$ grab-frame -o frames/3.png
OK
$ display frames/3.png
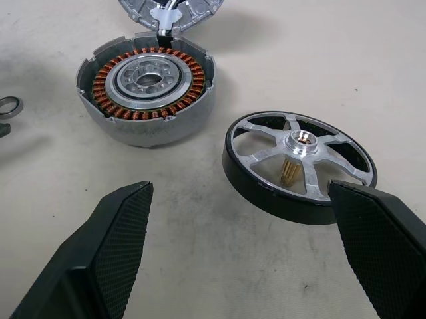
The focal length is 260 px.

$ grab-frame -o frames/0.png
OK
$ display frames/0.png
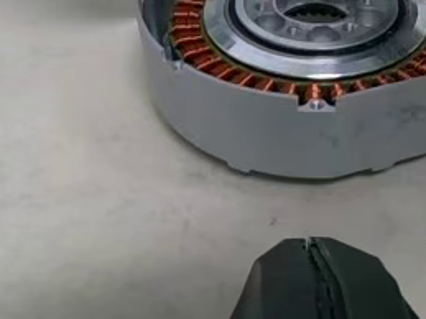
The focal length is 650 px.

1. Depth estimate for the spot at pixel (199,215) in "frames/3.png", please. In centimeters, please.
14.8 centimetres
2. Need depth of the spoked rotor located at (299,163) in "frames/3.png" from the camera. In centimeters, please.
14.1 centimetres
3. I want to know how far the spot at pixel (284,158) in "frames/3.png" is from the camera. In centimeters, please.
16.6 centimetres
